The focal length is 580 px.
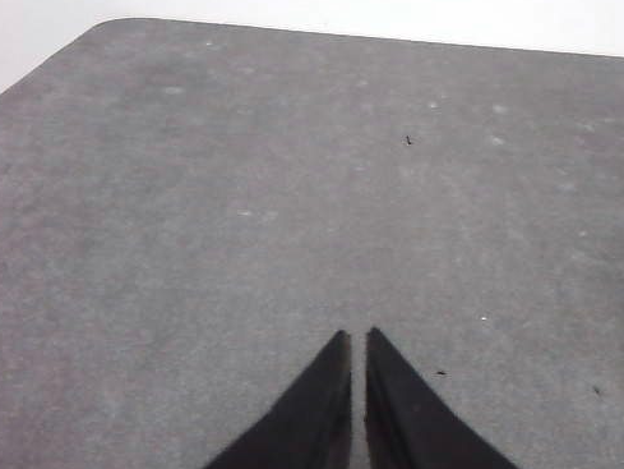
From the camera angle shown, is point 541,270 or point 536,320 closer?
point 536,320

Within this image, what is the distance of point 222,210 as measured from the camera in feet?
1.229

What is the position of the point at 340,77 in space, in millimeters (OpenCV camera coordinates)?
(28, -160, 581)

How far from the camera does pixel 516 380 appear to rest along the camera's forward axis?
0.268 meters

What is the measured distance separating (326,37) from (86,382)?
1.755ft

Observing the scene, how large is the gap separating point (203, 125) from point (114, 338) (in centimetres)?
23.6

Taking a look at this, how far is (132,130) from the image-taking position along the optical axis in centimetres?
46.0

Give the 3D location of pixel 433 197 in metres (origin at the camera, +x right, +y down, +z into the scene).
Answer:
(0.084, -0.026, 0.397)

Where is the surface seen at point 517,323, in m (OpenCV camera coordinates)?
(0.107, 0.047, 0.298)

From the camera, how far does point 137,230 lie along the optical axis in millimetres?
352

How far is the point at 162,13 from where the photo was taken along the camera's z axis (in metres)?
0.696

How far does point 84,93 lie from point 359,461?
0.412m

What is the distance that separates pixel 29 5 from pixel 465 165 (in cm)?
56.2

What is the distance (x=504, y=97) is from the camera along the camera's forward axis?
557mm

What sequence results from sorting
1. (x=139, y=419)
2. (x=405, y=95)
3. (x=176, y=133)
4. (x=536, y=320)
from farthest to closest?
(x=405, y=95) → (x=176, y=133) → (x=536, y=320) → (x=139, y=419)

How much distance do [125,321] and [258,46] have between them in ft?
1.439

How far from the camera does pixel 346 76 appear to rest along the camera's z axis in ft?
1.921

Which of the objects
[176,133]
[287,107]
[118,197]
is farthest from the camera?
[287,107]

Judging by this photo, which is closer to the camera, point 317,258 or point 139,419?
point 139,419

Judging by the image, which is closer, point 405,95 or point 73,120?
point 73,120

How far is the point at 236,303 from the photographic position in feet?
0.997

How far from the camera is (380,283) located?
321mm

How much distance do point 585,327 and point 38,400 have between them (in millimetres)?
259
